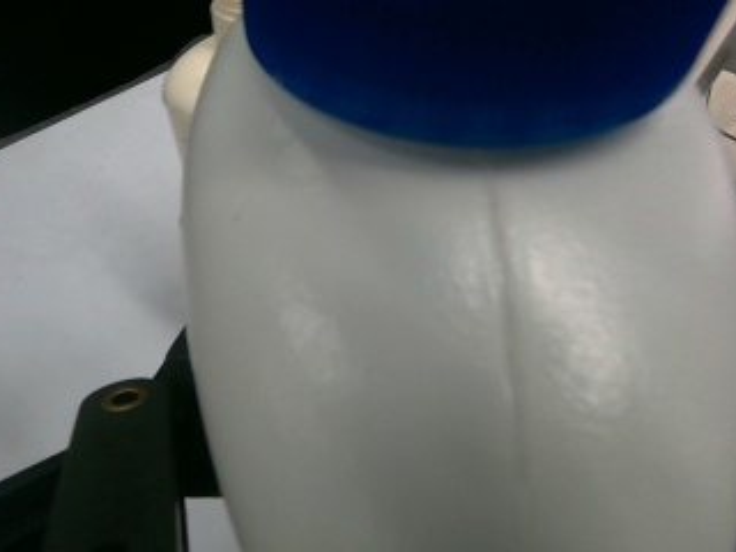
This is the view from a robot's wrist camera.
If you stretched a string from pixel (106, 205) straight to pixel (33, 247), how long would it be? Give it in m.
I get 0.065 m.
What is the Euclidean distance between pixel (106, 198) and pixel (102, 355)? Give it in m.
Approximately 0.155 m.
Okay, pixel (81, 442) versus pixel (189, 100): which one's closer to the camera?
The closer one is pixel (81, 442).
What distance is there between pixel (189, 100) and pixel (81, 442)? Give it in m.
Somewhere around 0.198 m.
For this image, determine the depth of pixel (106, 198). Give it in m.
That's 0.422 m.
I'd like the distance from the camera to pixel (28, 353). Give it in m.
About 0.333 m from the camera.
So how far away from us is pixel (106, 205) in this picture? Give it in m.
About 0.418 m from the camera.
